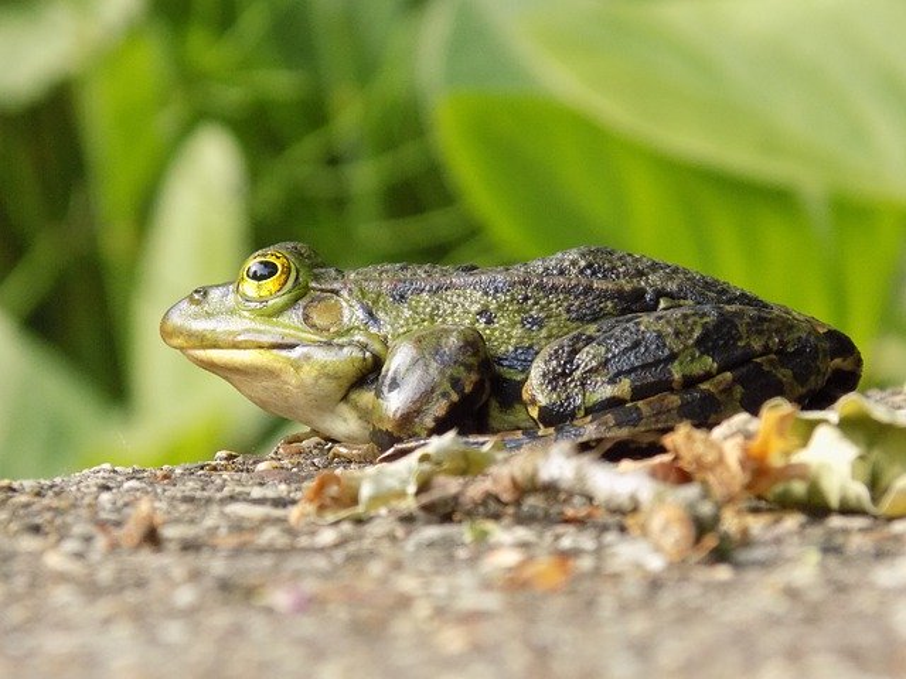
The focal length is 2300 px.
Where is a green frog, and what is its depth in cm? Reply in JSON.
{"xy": [506, 344], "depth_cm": 27.8}
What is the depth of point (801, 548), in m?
0.214
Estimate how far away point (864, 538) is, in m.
0.217
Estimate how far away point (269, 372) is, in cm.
28.9
